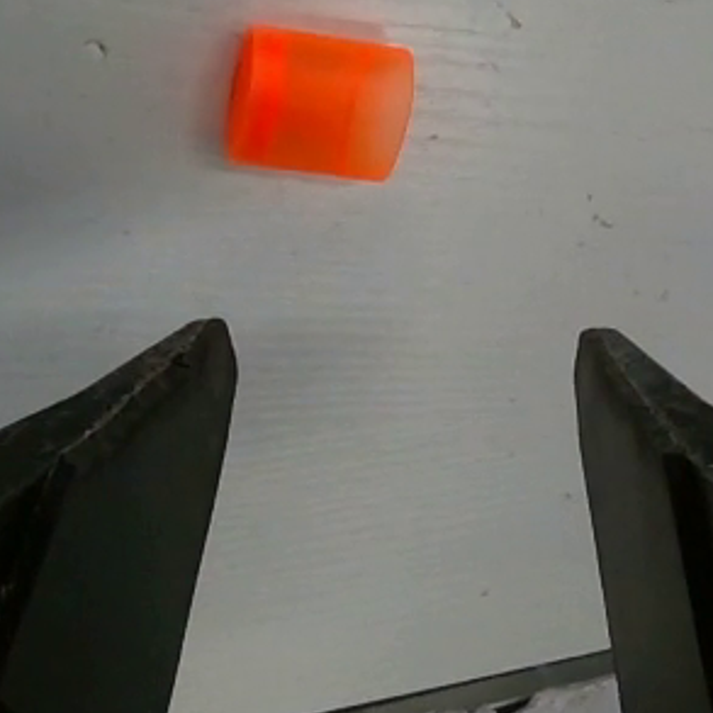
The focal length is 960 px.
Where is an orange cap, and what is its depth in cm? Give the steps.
Location: (319, 105)
Endpoints: (311, 171), (330, 38)
Span in the image = √((330 − 311)² + (171 − 38)²) = 134 px
Physical span ≈ 2.5 cm
Distance from the camera = focal length × physical span / span in the image = 960 × 2.5 / 134 = 17.9 cm
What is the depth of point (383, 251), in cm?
20.9
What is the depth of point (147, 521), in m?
0.108
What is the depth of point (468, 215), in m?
0.213
